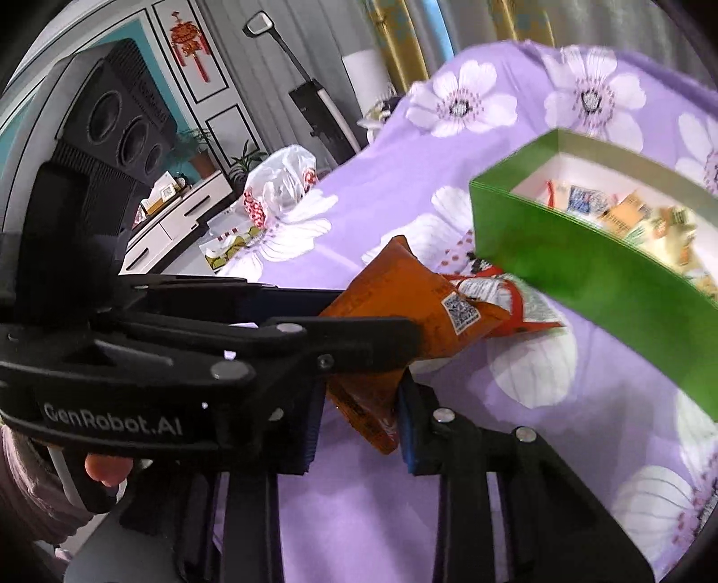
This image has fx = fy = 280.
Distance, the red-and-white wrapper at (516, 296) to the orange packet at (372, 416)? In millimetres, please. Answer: 115 mm
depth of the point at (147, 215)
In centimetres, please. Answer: 150.9 cm
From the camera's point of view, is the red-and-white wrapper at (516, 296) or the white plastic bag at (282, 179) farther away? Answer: the white plastic bag
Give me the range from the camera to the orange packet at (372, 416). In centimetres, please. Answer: 10.7 cm
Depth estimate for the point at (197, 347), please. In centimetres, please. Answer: 5.5 cm
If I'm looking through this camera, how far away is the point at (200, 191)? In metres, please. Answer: 1.671 m
